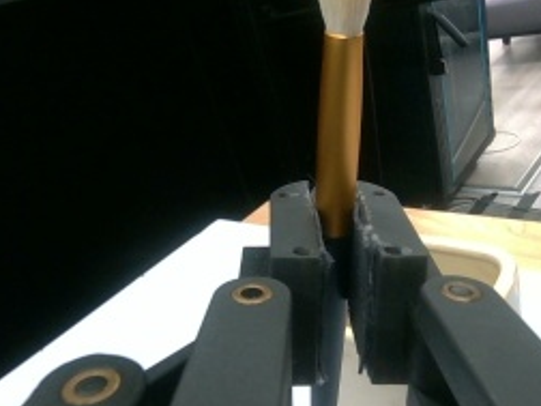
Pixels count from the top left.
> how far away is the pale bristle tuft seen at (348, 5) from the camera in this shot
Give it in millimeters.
Around 91 millimeters
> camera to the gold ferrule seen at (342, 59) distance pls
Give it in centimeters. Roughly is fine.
Around 9 centimeters
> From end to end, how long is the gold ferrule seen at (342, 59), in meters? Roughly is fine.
Around 0.04 meters
